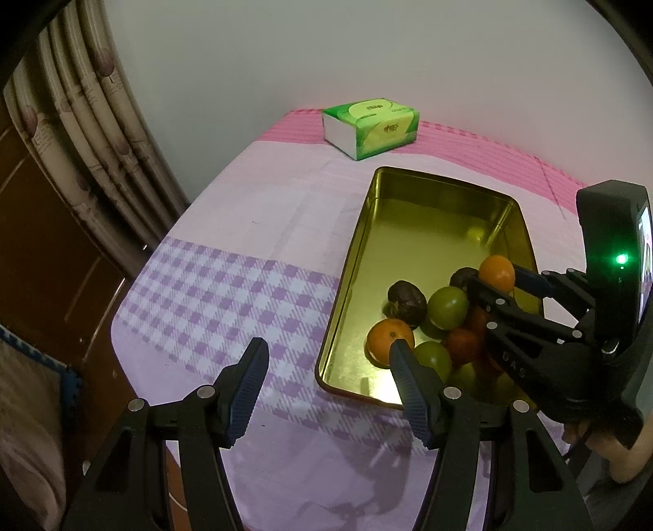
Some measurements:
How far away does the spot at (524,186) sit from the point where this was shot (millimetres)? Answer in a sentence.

The z-distance from the camera to the spot at (524,186) is 303mm.

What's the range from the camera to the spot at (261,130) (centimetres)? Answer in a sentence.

The spot at (261,130) is at a depth of 57.7cm.

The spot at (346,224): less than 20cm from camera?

no

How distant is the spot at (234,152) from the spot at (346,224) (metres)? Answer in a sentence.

The distance separating the spot at (346,224) and the spot at (234,152) is roughly 0.596m.

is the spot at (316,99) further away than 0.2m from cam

yes

